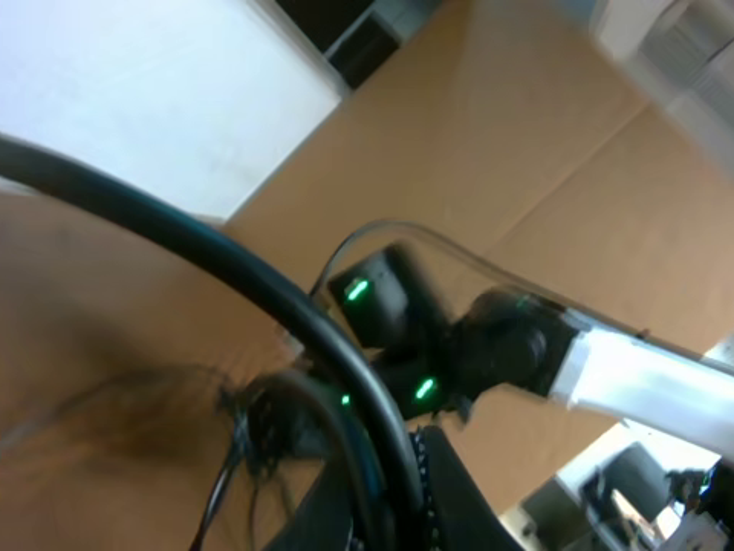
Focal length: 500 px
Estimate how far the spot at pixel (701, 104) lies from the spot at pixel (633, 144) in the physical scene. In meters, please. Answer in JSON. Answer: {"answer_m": 2.400}
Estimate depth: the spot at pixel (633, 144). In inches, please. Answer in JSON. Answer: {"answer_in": 34.1}
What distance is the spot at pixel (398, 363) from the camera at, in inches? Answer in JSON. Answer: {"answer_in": 13.3}
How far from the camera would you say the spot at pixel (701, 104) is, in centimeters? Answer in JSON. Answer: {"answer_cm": 267.1}
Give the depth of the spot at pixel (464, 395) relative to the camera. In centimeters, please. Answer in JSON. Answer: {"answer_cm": 32.5}
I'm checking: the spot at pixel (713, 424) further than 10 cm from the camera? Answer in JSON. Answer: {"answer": true}
